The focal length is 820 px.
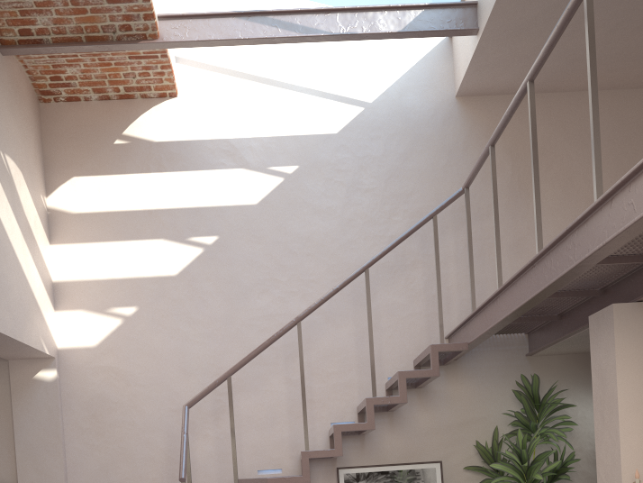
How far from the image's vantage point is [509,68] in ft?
23.7

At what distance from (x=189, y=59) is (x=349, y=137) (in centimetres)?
149

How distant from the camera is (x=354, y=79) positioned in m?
7.65

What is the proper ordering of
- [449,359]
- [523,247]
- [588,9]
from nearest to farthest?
[588,9], [449,359], [523,247]

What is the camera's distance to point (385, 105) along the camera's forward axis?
7598mm

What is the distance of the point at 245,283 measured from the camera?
716 cm

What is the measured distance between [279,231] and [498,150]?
2001 millimetres

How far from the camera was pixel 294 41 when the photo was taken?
6.75 metres

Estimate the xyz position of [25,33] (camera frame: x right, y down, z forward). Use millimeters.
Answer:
(-2108, -1401, 6568)

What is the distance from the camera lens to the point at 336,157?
24.5 feet

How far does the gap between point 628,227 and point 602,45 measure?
13.2ft

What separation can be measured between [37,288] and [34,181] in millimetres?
896

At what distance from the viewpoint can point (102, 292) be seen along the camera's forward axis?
23.3 feet

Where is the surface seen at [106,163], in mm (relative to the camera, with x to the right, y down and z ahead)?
(-1802, -611, 7396)

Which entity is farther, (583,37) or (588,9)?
(583,37)

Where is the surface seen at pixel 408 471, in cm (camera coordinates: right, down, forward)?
(73, 187, 666)

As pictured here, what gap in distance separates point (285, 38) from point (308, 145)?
3.39 ft

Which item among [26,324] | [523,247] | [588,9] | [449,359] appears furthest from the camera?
[523,247]

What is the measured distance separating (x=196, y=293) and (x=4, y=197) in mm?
1670

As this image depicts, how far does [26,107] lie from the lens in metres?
7.10

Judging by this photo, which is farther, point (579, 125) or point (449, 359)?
point (579, 125)

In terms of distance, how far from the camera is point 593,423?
693 cm

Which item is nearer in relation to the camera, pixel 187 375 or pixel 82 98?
pixel 187 375
